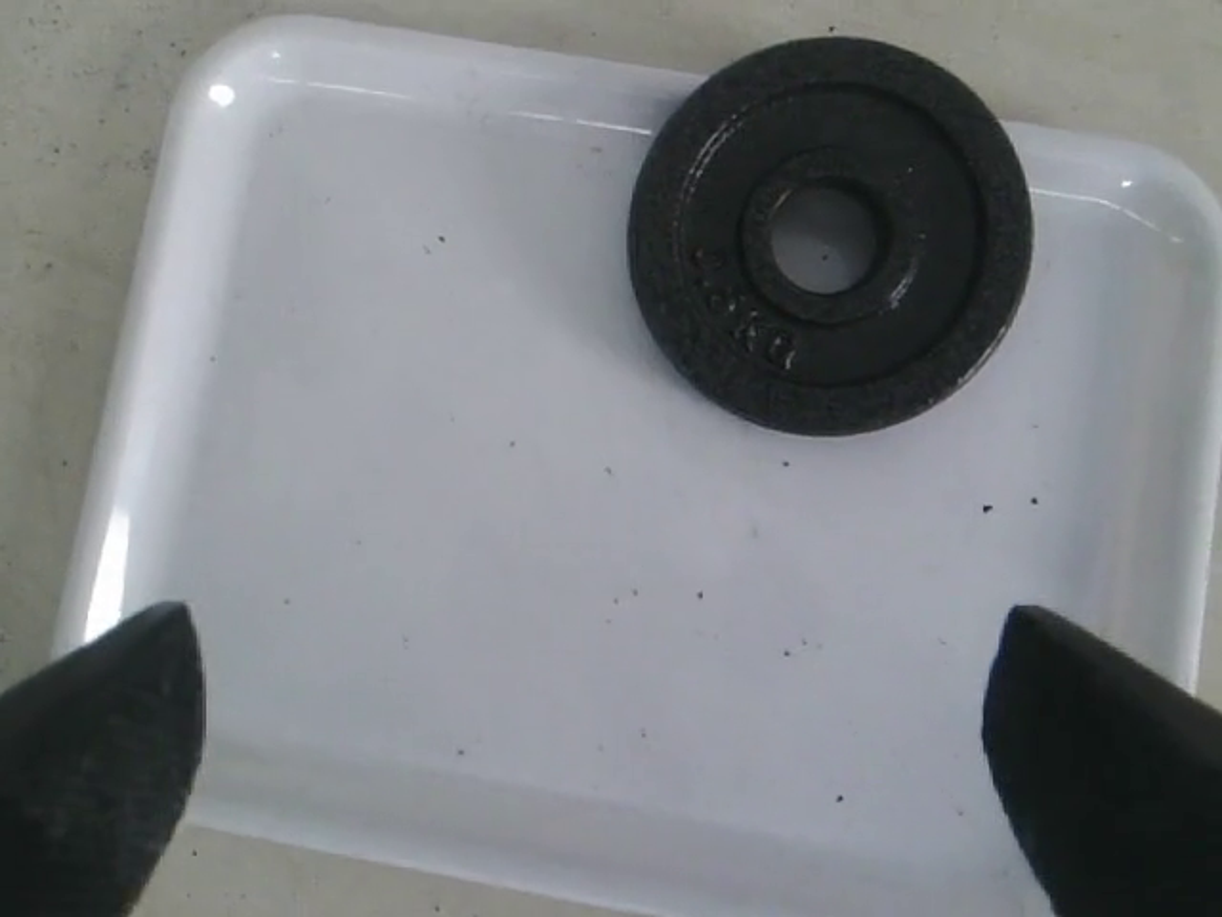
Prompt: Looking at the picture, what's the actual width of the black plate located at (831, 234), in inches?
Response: The black plate located at (831, 234) is approximately 3.5 inches in width.

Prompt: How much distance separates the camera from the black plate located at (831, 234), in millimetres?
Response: The estimated depth of the black plate located at (831, 234) from the camera is 220 millimetres.

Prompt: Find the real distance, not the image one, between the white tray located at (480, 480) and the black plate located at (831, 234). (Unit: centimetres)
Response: The white tray located at (480, 480) and the black plate located at (831, 234) sit about 10.2 centimetres from each other.

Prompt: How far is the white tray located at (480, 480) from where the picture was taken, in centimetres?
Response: The z-distance from the camera to the white tray located at (480, 480) is 23.0 centimetres.

